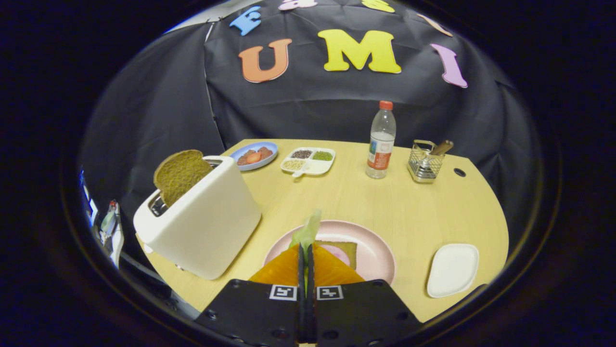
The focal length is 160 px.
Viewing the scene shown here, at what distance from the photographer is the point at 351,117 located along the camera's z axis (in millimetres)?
678

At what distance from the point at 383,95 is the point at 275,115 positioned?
0.564m

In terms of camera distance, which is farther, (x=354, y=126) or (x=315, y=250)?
(x=354, y=126)

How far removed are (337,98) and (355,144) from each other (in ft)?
0.932

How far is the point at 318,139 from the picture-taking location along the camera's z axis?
790mm

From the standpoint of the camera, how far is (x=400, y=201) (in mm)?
325

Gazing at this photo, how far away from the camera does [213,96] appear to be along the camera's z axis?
2.212 ft

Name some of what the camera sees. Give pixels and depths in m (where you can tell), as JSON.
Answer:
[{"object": "divided dish", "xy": [309, 160], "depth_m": 0.487}, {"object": "wire basket", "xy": [425, 163]}, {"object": "blue dish", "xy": [254, 154], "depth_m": 0.534}, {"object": "white toaster", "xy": [202, 221], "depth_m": 0.166}, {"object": "white tray", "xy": [452, 270]}, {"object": "pink plate", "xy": [372, 251], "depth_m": 0.217}]

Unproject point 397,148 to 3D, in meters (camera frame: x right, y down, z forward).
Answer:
(0.345, -0.129, 0.554)

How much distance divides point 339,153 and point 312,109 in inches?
13.21

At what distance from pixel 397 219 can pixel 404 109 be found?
60.3 cm

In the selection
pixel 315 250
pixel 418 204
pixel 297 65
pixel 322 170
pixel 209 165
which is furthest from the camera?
pixel 297 65

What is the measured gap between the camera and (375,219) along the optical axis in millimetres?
295

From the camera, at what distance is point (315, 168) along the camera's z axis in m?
0.451

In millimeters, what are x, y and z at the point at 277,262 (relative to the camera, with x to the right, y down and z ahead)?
(-27, 76, 100)

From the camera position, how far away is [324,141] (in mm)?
652

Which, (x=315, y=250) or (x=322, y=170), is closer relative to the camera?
(x=315, y=250)

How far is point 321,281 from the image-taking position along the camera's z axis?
75 millimetres
